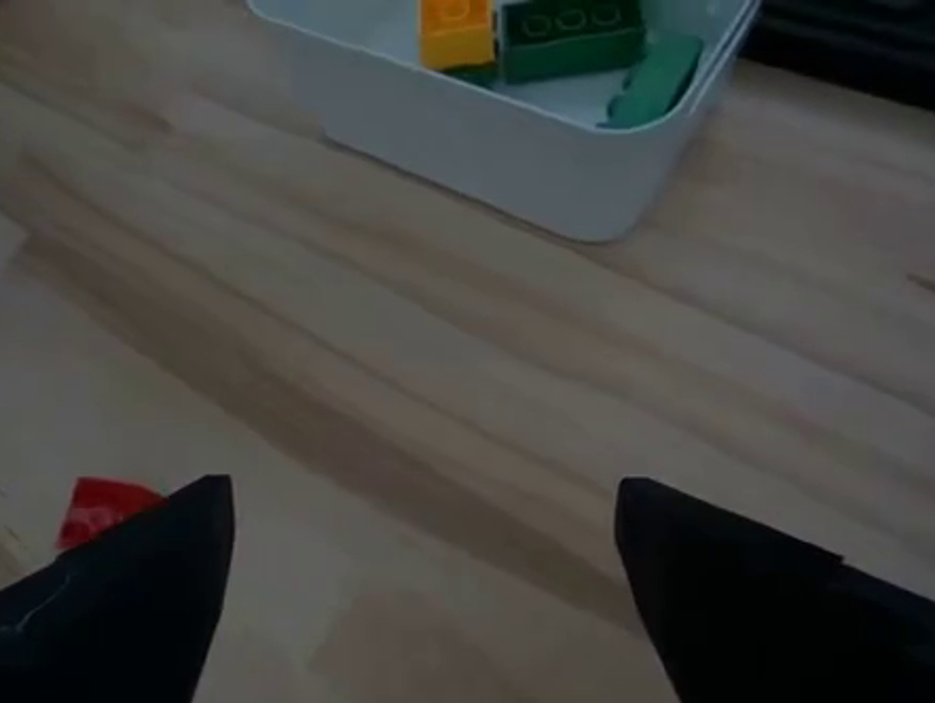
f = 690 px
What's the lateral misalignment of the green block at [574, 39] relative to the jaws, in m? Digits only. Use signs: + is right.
0.086
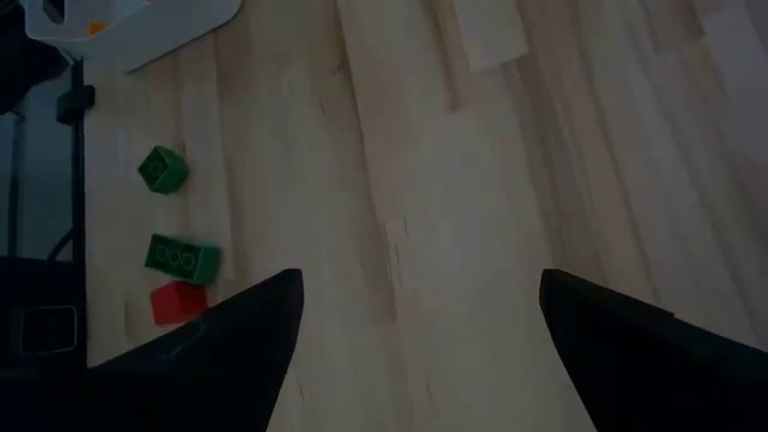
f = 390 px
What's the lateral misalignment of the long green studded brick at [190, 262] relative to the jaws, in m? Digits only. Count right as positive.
-0.180
